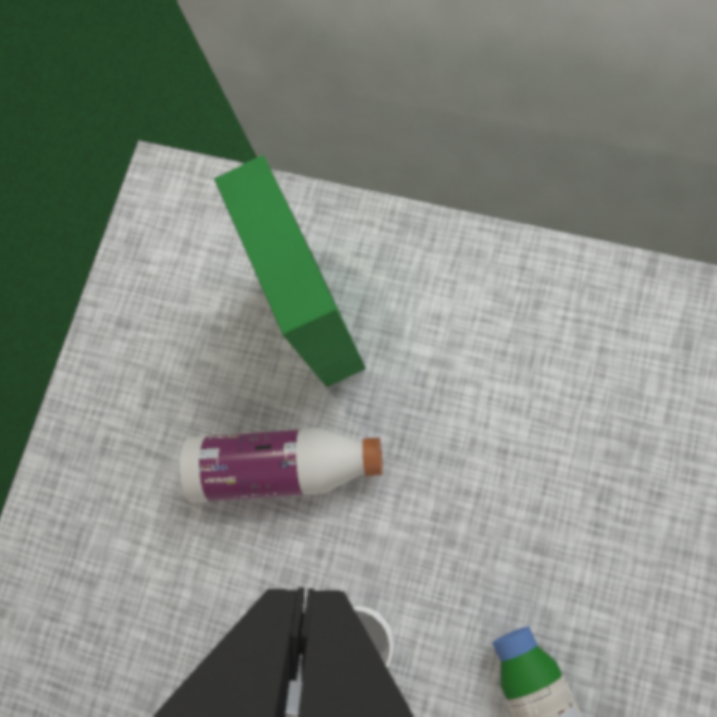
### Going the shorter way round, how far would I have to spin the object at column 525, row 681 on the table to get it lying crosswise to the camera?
67 deg.

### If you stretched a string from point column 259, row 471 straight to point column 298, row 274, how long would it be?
6.9in.

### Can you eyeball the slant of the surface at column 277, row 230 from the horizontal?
0 deg.

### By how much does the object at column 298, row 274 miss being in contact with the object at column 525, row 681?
9.2in.

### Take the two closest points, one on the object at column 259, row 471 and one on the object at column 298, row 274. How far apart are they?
1.5in.

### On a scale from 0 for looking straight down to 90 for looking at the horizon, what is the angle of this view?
15 deg.

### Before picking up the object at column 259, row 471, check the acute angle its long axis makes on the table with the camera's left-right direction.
3 deg.

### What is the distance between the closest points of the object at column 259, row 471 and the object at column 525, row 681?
5.7in.

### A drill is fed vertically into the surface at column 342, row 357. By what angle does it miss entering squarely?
90 deg.

